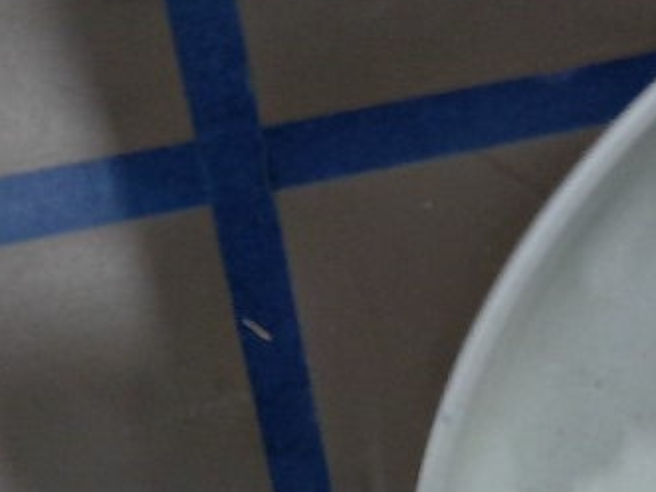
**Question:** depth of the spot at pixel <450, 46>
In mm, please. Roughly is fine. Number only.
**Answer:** 151

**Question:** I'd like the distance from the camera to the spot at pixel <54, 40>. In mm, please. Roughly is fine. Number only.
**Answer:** 143

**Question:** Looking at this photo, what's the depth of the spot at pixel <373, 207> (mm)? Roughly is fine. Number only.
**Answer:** 156

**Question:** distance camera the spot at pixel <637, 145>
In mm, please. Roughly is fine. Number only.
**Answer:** 153

